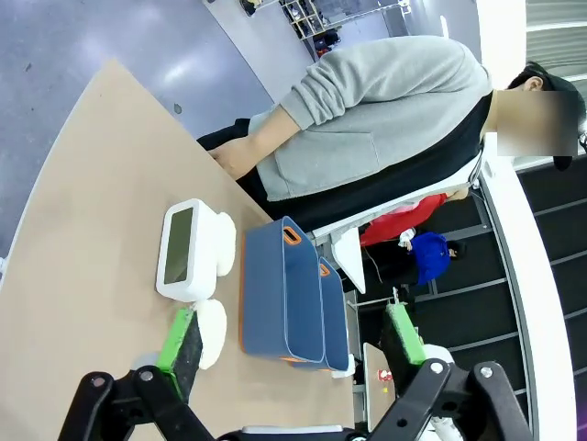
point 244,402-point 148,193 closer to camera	Point 148,193.
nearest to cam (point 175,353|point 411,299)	Point 175,353.
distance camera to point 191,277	16 inches.
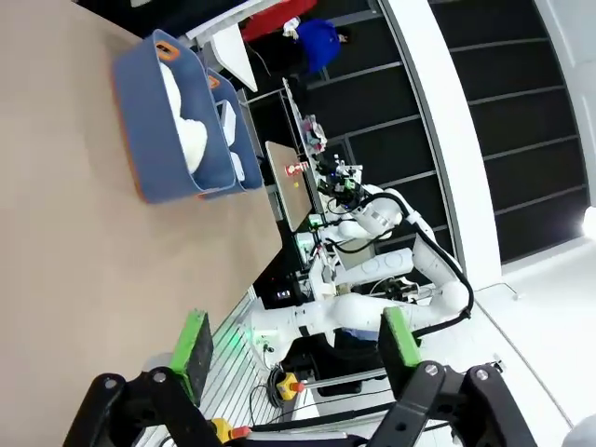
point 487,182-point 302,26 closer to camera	Point 302,26.
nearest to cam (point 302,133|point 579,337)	Point 579,337.
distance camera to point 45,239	11 inches.
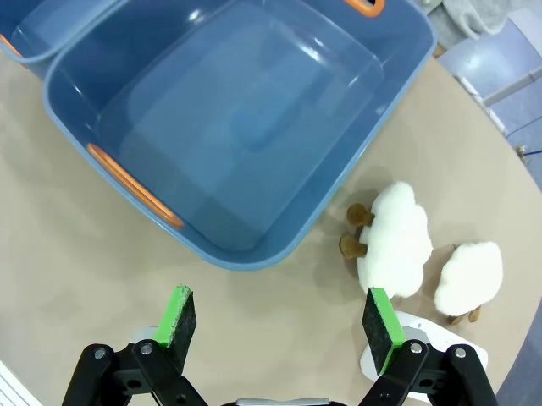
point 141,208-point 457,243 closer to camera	Point 141,208.
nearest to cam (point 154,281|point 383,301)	Point 383,301.
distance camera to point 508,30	62 inches.
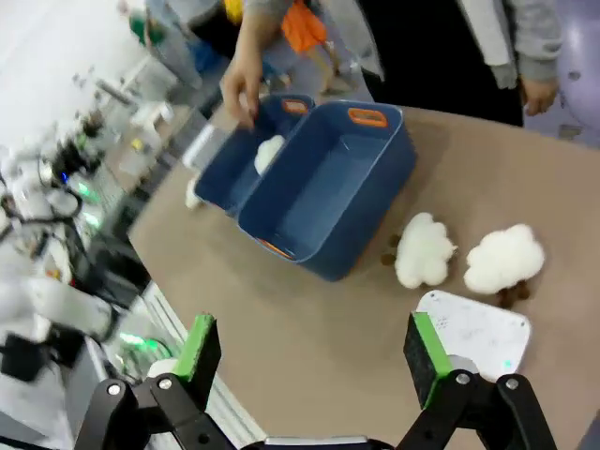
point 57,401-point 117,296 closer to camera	Point 57,401.
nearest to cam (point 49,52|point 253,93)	Point 253,93.
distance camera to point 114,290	85 inches.
